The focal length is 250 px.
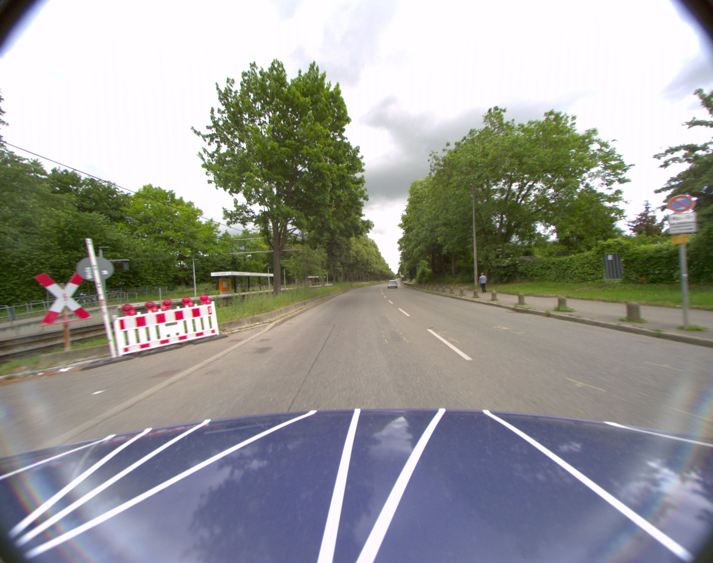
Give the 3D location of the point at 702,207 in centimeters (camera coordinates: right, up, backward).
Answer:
(1494, 333, -1087)

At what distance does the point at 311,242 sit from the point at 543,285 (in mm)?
19601

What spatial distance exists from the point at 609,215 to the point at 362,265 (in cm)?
3826

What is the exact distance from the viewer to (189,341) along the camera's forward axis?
6.91 meters

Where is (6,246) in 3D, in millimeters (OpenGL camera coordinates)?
(-22739, 2429, -16193)

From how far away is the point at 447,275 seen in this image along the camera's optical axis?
121ft

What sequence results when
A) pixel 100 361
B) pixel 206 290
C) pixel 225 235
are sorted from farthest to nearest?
1. pixel 225 235
2. pixel 206 290
3. pixel 100 361

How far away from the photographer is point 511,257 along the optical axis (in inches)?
944

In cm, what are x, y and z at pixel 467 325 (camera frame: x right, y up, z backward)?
(387, -146, -881)

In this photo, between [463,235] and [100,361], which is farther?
[463,235]

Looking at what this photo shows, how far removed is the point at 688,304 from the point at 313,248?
78.0 feet

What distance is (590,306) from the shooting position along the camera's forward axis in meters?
11.1

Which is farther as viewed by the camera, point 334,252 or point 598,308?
point 334,252

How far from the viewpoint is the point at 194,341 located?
6977 mm

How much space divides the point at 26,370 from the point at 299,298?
9.51 meters

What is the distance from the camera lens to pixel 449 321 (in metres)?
9.73

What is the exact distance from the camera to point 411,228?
40.8 meters

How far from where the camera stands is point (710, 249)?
11.7m

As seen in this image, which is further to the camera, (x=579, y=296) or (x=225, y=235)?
(x=225, y=235)

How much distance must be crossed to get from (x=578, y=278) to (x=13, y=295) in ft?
127

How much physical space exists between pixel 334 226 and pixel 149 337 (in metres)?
11.6

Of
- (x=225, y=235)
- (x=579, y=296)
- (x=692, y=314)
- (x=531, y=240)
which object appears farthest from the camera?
(x=225, y=235)

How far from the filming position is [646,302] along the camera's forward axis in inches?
393
